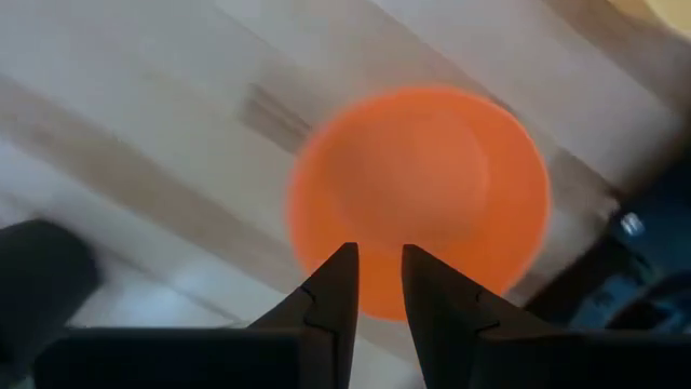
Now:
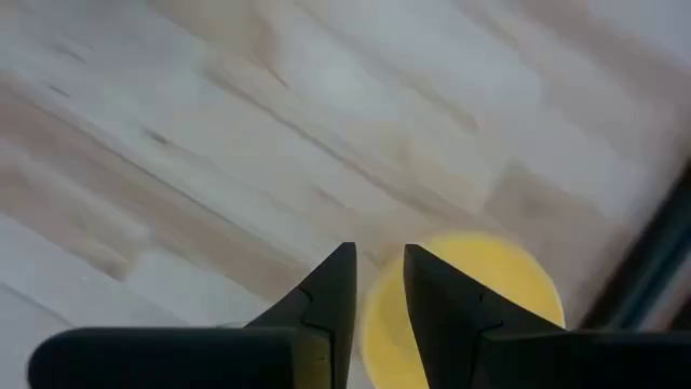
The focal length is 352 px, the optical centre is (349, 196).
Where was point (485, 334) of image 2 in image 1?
on the gripper
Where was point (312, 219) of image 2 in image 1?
out of view
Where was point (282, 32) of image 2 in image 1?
out of view
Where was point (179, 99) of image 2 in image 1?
out of view
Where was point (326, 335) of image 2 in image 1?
on the gripper
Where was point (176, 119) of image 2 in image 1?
out of view
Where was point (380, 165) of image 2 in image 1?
out of view
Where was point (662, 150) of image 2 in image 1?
out of view
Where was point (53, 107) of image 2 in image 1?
out of view
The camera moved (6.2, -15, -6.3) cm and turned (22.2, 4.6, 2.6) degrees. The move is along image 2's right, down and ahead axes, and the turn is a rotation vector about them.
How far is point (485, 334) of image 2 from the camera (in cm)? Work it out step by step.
Same point in image 1: it moves with the camera, so can't triangulate
Estimated depth ~ 5.7 cm
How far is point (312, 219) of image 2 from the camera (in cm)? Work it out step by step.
Same point in image 1: out of view, so can't triangulate
Estimated depth ~ 25.0 cm
